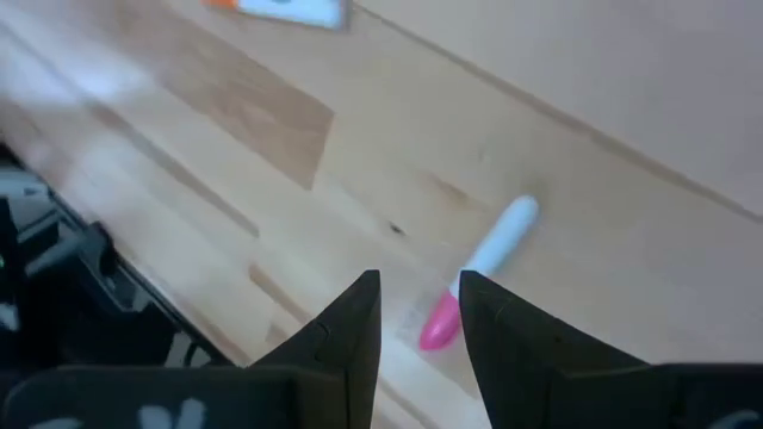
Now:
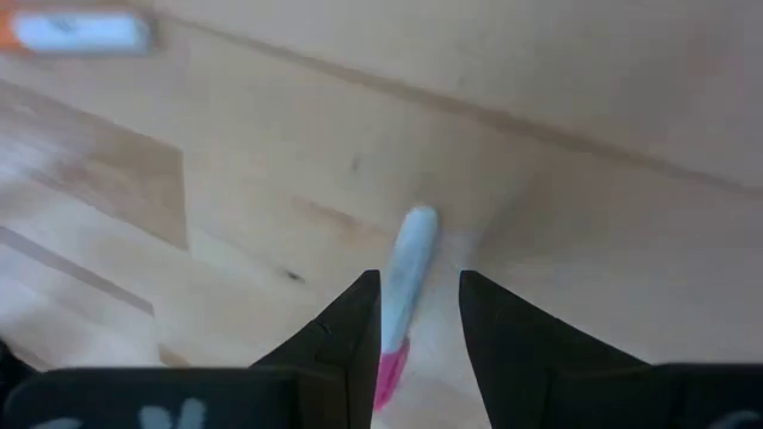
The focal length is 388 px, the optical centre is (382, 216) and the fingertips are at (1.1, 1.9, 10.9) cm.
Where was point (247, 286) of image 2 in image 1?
[352, 230]
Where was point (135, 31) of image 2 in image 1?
[336, 15]
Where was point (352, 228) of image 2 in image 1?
[462, 202]
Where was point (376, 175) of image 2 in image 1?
[495, 165]
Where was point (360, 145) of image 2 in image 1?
[489, 140]
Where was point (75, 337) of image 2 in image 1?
[174, 240]
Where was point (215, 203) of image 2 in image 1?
[349, 158]
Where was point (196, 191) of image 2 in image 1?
[335, 146]
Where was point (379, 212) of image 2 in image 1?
[489, 194]
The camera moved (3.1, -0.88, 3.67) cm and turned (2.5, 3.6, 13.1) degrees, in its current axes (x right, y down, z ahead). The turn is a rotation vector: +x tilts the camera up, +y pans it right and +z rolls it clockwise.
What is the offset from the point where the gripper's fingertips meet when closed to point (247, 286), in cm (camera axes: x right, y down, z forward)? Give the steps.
Match in image 1: (352, 230)
Lens distortion: small
Corrected for the turn = (352, 230) rotated by (-2.5, -3.6, -13.1) degrees = (333, 256)
Parallax in x = 333 - 247 = 86 px
Pixels from centre = 333 - 382 = -49 px
Depth = (focal length × move right - pixels from centre × move ahead) / parallax = (388 × 3.1 - (-49) × 3.67) / 86 = (1202.8 - (-179.83)) / 86 = 1382.63 / 86 = 16.1 cm
Right of the camera = (x - centre x) × depth / focal length = (247 - 382) × 16.1 / 388 = -5.6 cm
Down from the camera = (y - centre y) × depth / focal length = (286 - 216) × 16.1 / 388 = 2.9 cm
From the fingertips = (right, down, depth) - fingertips = (-5.6, 2.9, 16.1) - (1.1, 1.9, 10.9) = (-6.7, 1.0, 5.2) cm
Between the fingers? no
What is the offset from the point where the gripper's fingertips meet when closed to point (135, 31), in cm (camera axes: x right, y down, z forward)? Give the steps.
Match in image 1: (336, 15)
Lens distortion: small
Corrected for the turn = (336, 15) rotated by (-2.5, -3.6, -13.1) degrees = (270, 52)
Parallax in x = 270 - 135 = 135 px
Pixels from centre = 270 - 382 = -112 px
Depth = (focal length × move right - pixels from centre × move ahead) / parallax = (388 × 3.1 - (-112) × 3.67) / 135 = (1202.8 - (-411.04)) / 135 = 1613.84 / 135 = 12.0 cm
Right of the camera = (x - centre x) × depth / focal length = (135 - 382) × 12.0 / 388 = -7.6 cm
Down from the camera = (y - centre y) × depth / focal length = (31 - 216) × 12.0 / 388 = -5.7 cm
From the fingertips = (right, down, depth) - fingertips = (-7.6, -5.7, 12.0) - (1.1, 1.9, 10.9) = (-8.7, -7.6, 1.1) cm
Between the fingers? no
